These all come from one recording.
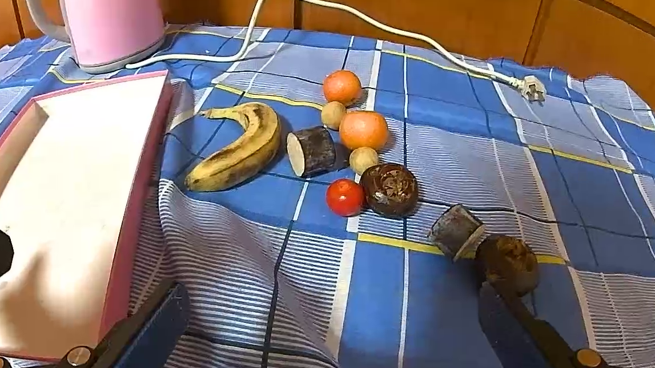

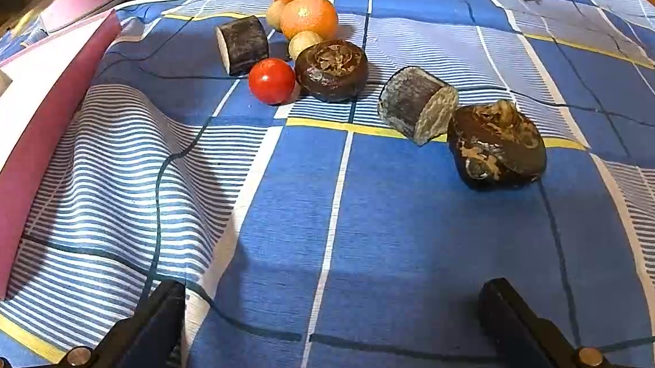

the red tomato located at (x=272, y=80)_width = 0.026 m
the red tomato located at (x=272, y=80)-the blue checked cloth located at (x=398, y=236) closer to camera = The blue checked cloth
